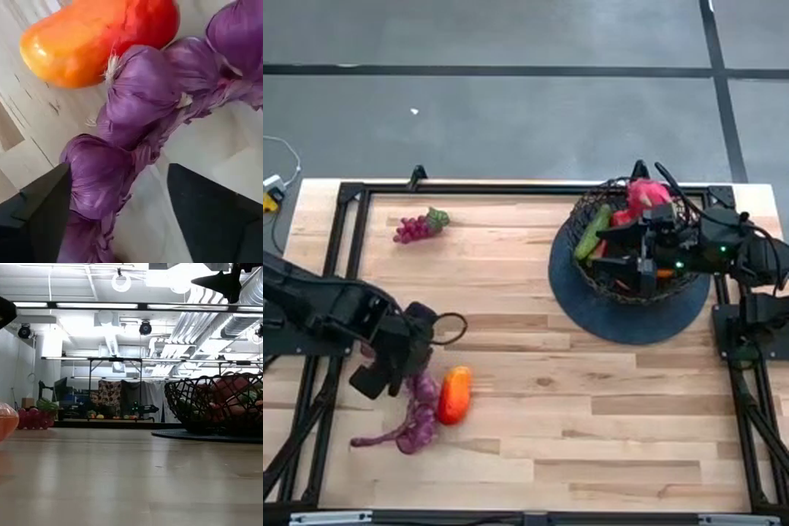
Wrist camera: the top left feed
The z-distance from the camera to the bulb @ (95,175) is 0.13 m.
The bulb @ (95,175) lies to the gripper's left.
